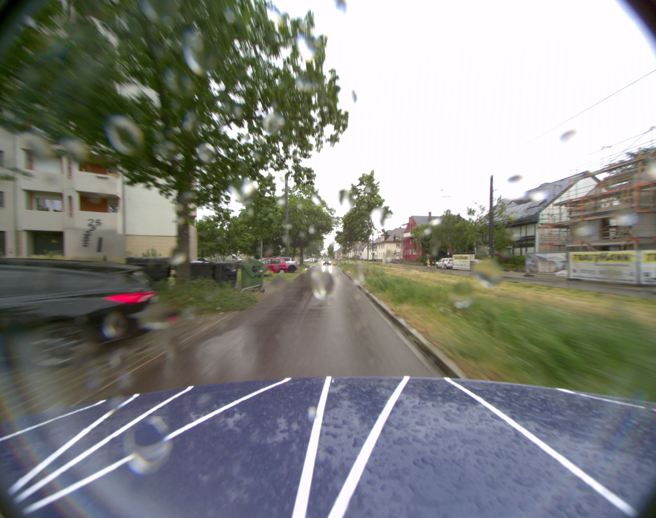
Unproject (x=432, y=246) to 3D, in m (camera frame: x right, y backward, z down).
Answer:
(21.37, -47.47, -3.04)

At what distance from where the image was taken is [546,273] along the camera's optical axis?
56.2ft

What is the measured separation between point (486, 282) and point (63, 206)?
28980mm

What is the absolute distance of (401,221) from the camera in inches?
2491

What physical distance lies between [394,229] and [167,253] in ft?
231

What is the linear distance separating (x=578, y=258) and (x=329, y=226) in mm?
23391

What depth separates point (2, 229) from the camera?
48.7ft

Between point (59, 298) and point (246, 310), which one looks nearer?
point (59, 298)

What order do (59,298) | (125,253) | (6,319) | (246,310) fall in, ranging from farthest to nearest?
(125,253)
(246,310)
(59,298)
(6,319)

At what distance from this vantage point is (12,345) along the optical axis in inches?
113

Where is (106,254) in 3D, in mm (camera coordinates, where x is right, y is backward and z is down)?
(-16967, -17586, -524)

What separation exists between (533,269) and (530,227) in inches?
542

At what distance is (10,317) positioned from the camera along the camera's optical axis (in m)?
2.87

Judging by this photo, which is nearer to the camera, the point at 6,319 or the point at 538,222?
the point at 6,319

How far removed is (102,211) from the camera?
17335 mm

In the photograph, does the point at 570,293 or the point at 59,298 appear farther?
the point at 570,293

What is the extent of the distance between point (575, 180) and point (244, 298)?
31098 mm

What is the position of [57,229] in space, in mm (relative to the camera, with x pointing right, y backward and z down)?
(-18515, -15684, -2175)

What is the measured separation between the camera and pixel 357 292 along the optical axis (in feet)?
34.2

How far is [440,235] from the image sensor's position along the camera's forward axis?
35421 millimetres

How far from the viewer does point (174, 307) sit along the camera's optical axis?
5.83 m

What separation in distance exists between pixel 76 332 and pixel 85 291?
584 millimetres

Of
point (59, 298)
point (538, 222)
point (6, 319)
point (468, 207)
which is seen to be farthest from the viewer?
point (468, 207)
